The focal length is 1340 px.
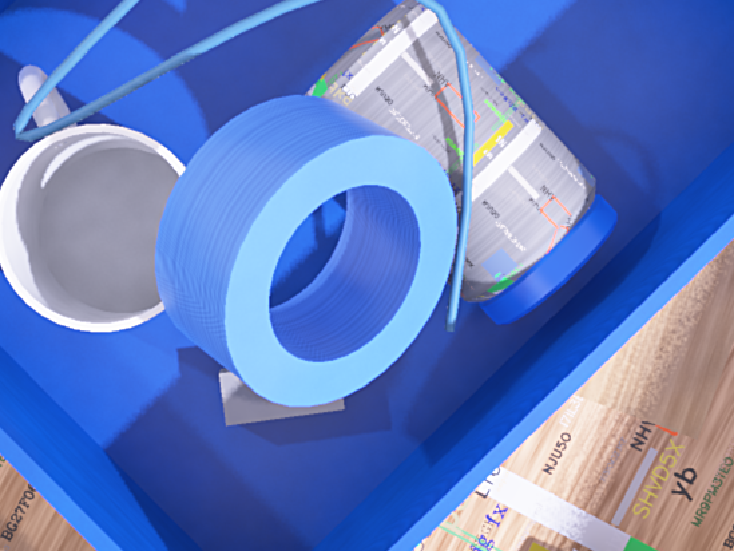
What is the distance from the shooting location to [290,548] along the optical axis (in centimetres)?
65.1

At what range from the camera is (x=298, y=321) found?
565 millimetres

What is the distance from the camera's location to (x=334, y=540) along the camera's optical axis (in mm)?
628

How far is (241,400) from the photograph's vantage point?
624 mm

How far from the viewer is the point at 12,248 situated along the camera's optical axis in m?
0.56

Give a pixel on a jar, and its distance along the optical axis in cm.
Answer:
(512, 159), 57.4 cm

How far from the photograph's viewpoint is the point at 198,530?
0.65 m

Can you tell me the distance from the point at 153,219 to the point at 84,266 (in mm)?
39

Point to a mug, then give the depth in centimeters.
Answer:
(84, 219), 63.6 centimeters

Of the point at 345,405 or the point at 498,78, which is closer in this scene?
the point at 498,78

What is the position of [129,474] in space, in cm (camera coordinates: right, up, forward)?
(-11.4, -9.5, 64.4)

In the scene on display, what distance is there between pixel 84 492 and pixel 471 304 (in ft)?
0.69

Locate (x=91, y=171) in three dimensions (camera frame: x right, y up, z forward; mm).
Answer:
(-130, 49, 636)

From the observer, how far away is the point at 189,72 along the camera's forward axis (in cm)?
64.2

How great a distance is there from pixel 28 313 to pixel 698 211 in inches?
12.40

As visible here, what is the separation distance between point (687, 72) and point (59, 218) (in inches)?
12.33

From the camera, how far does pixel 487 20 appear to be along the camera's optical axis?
652 millimetres
